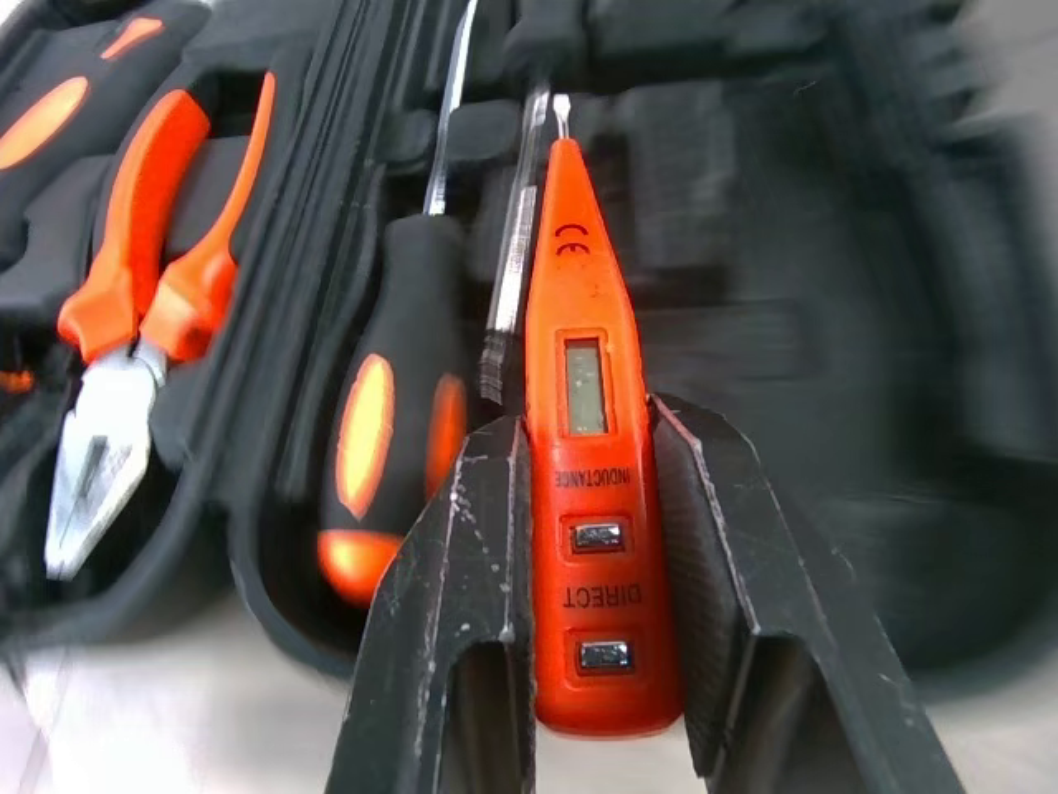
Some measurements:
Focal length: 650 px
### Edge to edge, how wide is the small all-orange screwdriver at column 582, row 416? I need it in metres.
I'd estimate 0.017 m.

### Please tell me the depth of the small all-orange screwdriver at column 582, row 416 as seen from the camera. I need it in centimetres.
9.0 cm or so.

